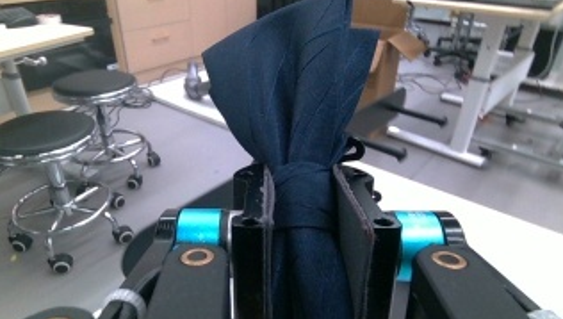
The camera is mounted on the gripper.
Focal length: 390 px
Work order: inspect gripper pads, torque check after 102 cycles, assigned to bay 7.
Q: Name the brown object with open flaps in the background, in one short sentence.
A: It is an open cardboard box.
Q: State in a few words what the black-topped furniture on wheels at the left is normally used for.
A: Sitting on
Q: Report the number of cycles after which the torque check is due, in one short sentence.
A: The torque check is due after 102 cycles.
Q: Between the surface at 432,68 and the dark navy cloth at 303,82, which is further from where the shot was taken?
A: The surface at 432,68
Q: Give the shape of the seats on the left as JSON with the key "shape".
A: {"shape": "round"}
